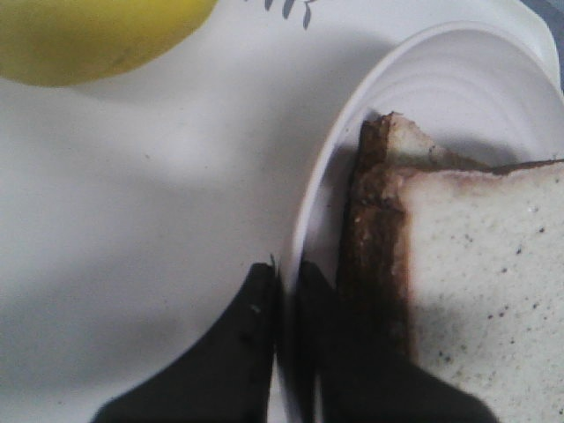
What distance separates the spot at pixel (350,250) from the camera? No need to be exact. Approx. 14cm
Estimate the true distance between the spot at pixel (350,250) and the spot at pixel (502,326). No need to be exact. Approx. 5cm
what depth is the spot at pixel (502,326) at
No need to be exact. Approx. 14cm
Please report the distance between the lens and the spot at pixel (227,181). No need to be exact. Approx. 18cm
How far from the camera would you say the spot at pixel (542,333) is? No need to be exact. Approx. 15cm
